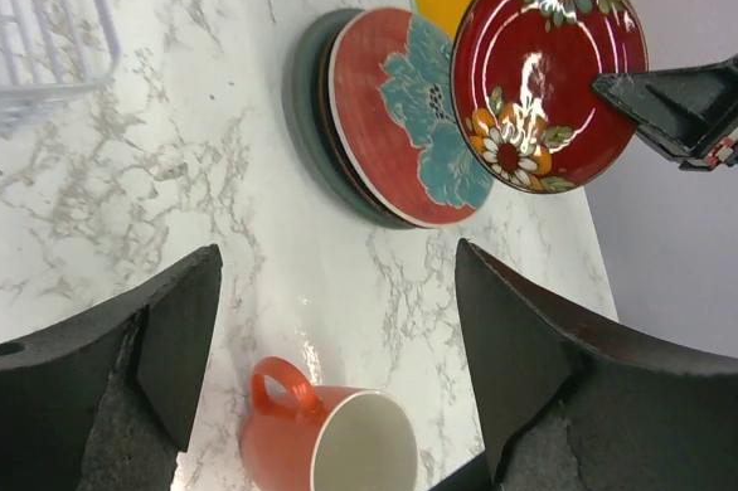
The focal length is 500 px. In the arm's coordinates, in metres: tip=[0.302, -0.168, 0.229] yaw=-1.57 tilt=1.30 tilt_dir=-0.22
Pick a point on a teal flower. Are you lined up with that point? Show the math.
Teal flower: pixel (414, 92)
Where the gripper would land if lowered straight down: (131, 317)
Error right in the picture: about 0.227 m
Error up in the picture: about 0.228 m
Picture right, in the arm's axes = (cos(yaw), sin(yaw)) = (cos(-1.57), sin(-1.57)) = (0.001, -1.000)
Picture up, in the arm's axes = (-sin(yaw), cos(yaw)) = (1.000, 0.001)
Move = error right * picture right + error up * picture up = 0.227 * (0.001, -1.000) + 0.228 * (1.000, 0.001) = (0.228, -0.227) m
Goal = tip + move = (0.302, -0.168) + (0.228, -0.227) = (0.530, -0.395) m
Distance to move = sqrt(0.228^2 + (-0.227)^2) = 0.322 m
Lined up (within 0.02 m)? 0.322 >= 0.02, so no
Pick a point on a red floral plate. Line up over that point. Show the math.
Red floral plate: pixel (552, 24)
Where the gripper would land if lowered straight down: (131, 317)
Error right in the picture: about 0.196 m
Error up in the picture: about 0.192 m
Picture right, in the arm's axes = (cos(yaw), sin(yaw)) = (cos(-1.57), sin(-1.57)) = (0.001, -1.000)
Picture up, in the arm's axes = (-sin(yaw), cos(yaw)) = (1.000, 0.001)
Move = error right * picture right + error up * picture up = 0.196 * (0.001, -1.000) + 0.192 * (1.000, 0.001) = (0.192, -0.196) m
Goal = tip + move = (0.302, -0.168) + (0.192, -0.196) = (0.494, -0.364) m
Distance to move = sqrt(0.192^2 + (-0.196)^2) = 0.274 m
Lined up before moving (within 0.02 m)? 0.274 >= 0.02, so no
